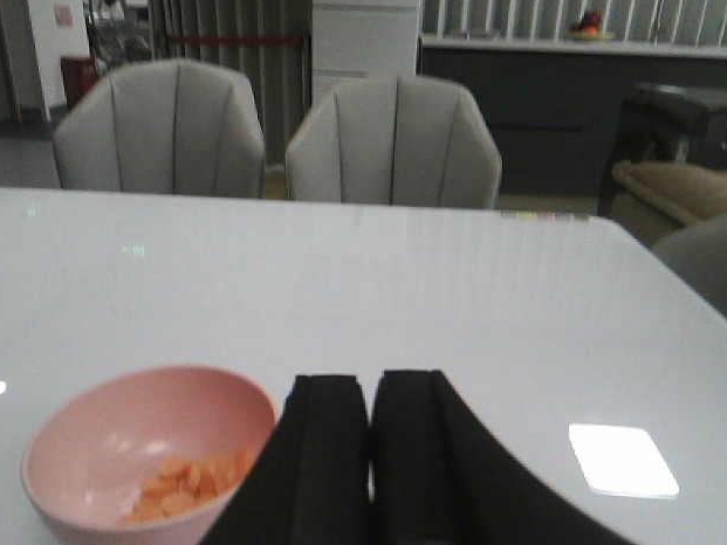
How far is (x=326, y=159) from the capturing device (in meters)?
1.27

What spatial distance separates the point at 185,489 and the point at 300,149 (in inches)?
37.99

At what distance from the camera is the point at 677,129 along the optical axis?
1690 millimetres

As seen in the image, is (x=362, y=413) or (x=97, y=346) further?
(x=97, y=346)

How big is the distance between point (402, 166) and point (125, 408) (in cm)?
103.1

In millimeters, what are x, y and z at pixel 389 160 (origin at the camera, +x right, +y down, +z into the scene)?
(59, -258, 1325)

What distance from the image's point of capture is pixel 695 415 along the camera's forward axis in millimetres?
460

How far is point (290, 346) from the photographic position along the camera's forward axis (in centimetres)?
52.6

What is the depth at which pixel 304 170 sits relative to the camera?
1.25 m

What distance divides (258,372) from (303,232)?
345mm

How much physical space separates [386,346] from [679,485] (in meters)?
0.25

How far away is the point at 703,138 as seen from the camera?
1578 millimetres

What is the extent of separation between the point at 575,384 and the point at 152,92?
1203 mm

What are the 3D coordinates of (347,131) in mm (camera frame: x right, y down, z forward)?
(-37, -318, 1294)

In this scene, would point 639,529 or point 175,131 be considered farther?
point 175,131

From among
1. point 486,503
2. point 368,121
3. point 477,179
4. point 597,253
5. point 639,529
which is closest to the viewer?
point 486,503

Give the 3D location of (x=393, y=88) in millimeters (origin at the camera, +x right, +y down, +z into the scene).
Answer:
(70, -422, 1315)

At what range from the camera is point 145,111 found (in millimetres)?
1345

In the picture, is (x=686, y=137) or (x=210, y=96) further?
(x=686, y=137)

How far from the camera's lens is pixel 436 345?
1.766ft

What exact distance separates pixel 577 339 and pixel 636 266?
234 millimetres

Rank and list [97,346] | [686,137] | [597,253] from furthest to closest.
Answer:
[686,137] → [597,253] → [97,346]

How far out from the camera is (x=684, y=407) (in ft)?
1.54
